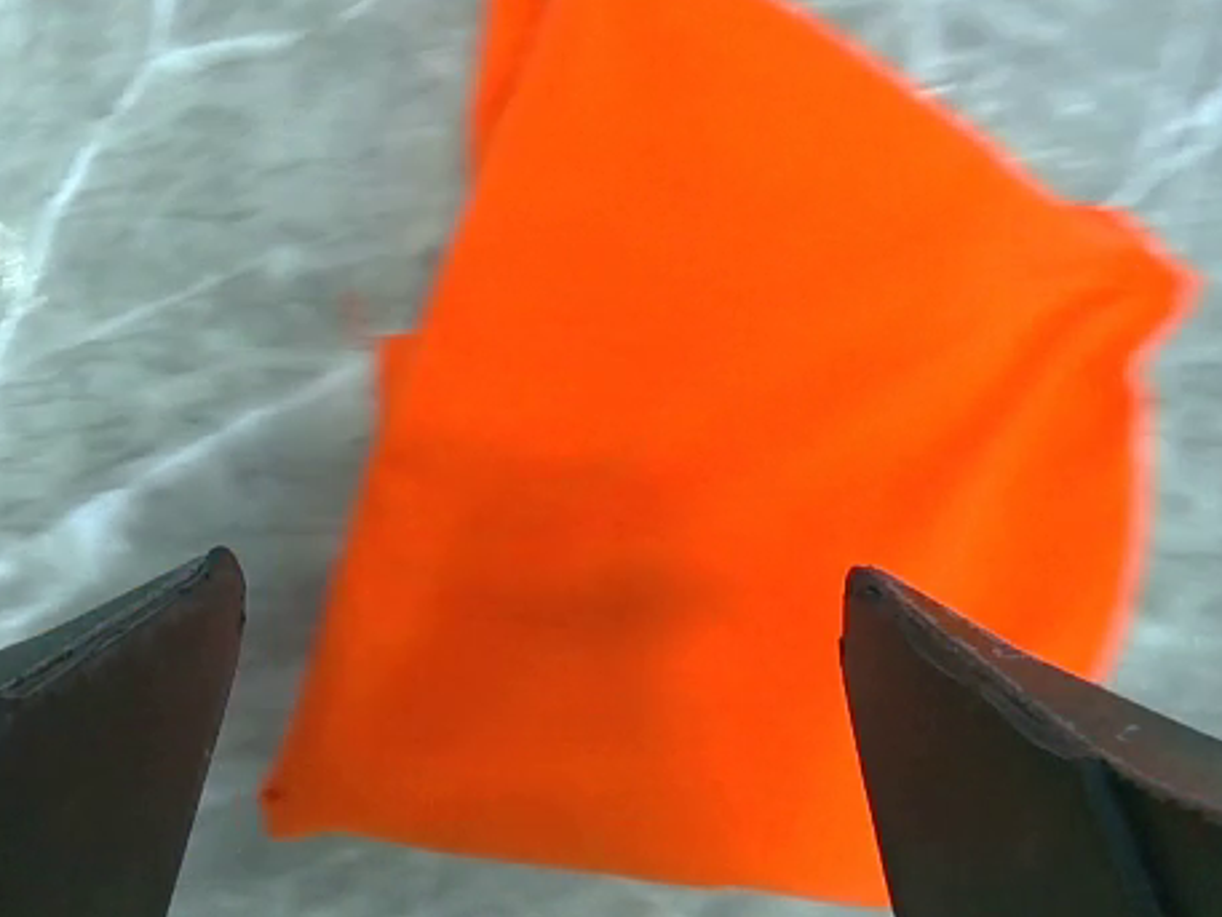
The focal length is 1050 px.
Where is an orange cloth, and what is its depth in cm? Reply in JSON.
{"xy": [758, 338], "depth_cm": 25.7}
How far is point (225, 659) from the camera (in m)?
0.143
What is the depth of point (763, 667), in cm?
26.2
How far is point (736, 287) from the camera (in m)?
0.254
